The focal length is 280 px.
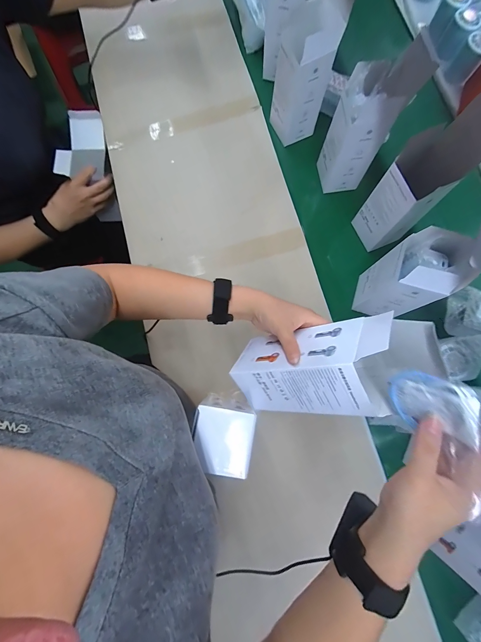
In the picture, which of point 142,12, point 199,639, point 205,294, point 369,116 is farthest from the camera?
point 142,12

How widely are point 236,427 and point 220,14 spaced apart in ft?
2.88

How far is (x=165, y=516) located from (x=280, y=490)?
0.30 metres

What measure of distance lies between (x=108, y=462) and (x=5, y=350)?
0.10 m

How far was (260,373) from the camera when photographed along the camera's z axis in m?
0.33

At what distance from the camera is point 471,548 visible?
37.7cm

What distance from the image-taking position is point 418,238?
0.37 m

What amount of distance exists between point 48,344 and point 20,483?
0.259ft

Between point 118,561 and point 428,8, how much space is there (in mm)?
1161

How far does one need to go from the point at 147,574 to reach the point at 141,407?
0.345 ft

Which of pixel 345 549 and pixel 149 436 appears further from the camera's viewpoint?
pixel 345 549

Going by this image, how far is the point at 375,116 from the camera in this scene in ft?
1.40

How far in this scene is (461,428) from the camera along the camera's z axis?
20.7 centimetres

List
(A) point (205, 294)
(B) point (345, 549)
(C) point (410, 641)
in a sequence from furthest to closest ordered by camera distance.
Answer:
(C) point (410, 641)
(A) point (205, 294)
(B) point (345, 549)

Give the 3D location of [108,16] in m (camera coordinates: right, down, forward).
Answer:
(-0.281, -0.644, 0.590)

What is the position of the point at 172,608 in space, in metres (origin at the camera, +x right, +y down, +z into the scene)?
(-0.043, 0.184, 0.178)

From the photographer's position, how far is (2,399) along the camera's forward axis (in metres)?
0.16

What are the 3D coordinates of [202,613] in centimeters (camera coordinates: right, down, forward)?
(-2.6, 20.0, 19.0)

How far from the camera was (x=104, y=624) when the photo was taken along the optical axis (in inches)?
5.82

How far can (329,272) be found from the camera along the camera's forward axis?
2.245 feet

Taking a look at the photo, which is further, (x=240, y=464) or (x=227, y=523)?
(x=227, y=523)

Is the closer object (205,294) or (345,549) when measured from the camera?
(345,549)

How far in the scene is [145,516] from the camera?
0.20 meters
